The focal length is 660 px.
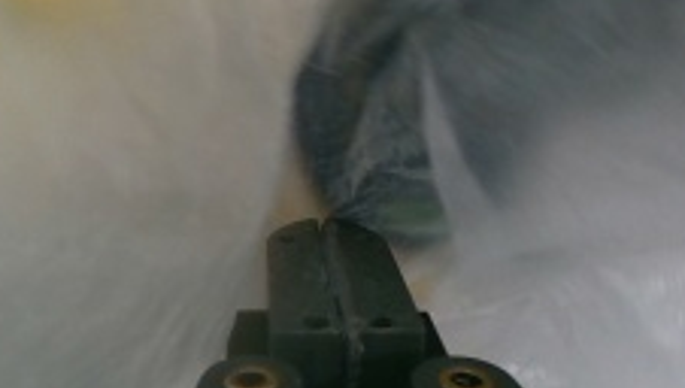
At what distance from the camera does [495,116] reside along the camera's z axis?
0.138 metres

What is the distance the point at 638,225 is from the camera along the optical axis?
0.158 m

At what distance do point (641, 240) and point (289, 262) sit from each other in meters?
0.099

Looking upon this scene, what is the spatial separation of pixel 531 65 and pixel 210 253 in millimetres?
75

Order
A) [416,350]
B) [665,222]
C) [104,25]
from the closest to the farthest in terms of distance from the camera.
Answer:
[416,350] → [104,25] → [665,222]

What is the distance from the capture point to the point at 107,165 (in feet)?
0.381

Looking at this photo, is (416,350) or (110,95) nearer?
(416,350)

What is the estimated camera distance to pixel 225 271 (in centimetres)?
12.6

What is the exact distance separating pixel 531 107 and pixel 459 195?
2.4 centimetres

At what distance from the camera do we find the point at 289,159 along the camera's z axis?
12.7 centimetres

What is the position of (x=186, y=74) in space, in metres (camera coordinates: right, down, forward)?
(-0.029, -0.022, 0.120)

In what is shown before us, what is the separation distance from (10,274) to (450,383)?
7.7 cm

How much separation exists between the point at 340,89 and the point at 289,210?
0.025 meters

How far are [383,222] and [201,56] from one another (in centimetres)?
4.6

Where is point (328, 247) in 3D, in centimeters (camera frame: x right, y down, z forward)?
(-0.2, 0.8, 10.1)

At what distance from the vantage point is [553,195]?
147mm

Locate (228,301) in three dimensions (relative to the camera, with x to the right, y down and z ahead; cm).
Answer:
(-2.3, 2.1, 12.8)

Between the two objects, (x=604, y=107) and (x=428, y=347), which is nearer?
(x=428, y=347)

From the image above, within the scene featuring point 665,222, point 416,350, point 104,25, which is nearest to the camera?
point 416,350

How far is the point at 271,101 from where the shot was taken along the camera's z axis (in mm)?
126

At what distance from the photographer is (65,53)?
113mm

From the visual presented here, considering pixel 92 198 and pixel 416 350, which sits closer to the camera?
pixel 416 350

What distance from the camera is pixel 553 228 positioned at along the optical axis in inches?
5.86
